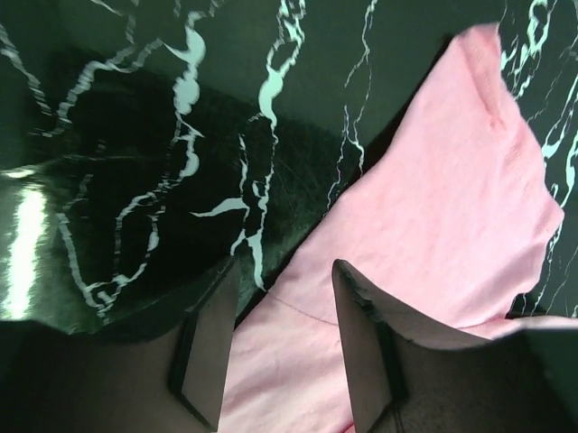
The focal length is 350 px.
How far from the camera would you say pixel (183, 101) is?
a: 12.9 cm
b: 6.6 cm

a: 12.9 cm

Taking depth into account, what's the distance between pixel (455, 65) and pixel (116, 377)?
a: 13.9 cm
b: 20.2 cm

b: 20.2 cm

Say the depth of pixel (79, 239).
a: 8.8 cm
b: 12.4 cm

b: 12.4 cm

What's the distance to pixel (197, 179) from the camera position?
a: 25.4 cm
b: 13.9 cm
c: 46.7 cm

b: 13.9 cm

Tell me the distance between the camera and pixel (455, 65).
a: 65.1 cm
b: 9.7 cm
c: 34.5 cm
d: 18.3 cm

d: 18.3 cm

